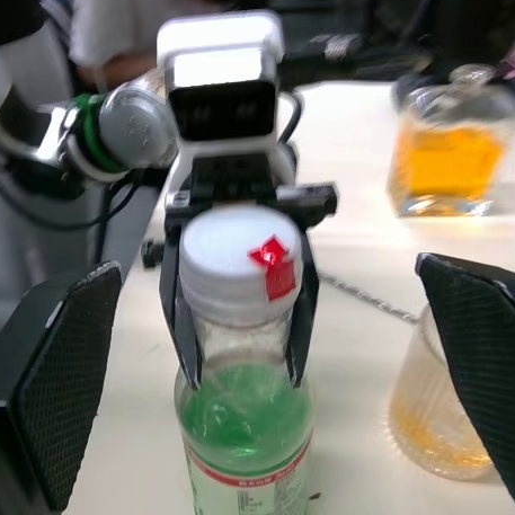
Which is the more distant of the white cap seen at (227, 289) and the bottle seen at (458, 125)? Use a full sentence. Given the white cap seen at (227, 289) and the bottle seen at (458, 125), the farther one from the lens is the bottle.
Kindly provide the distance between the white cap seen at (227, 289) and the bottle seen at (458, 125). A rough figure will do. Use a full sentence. Between the white cap seen at (227, 289) and the bottle seen at (458, 125), the distance is 367mm.
